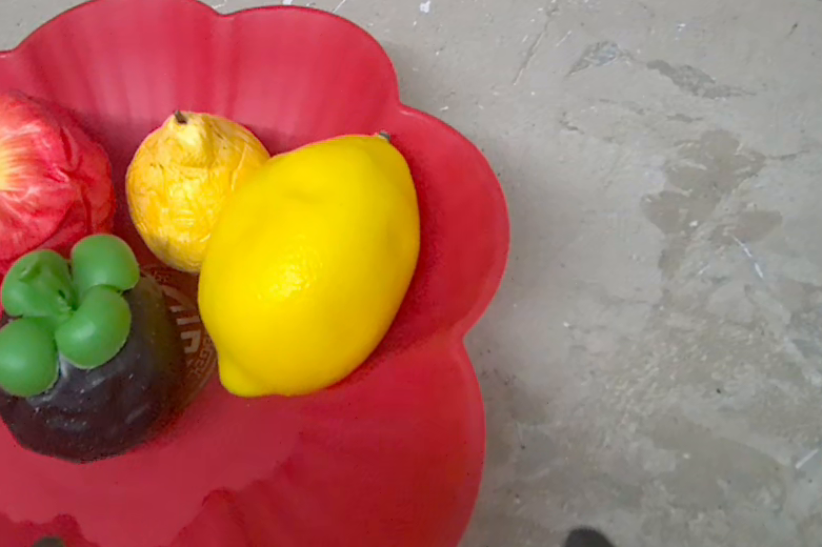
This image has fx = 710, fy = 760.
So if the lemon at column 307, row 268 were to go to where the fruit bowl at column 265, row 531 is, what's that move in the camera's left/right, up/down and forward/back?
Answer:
Left: 0.012 m, down: 0.073 m, forward: 0.005 m.
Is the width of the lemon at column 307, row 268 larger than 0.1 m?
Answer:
No.
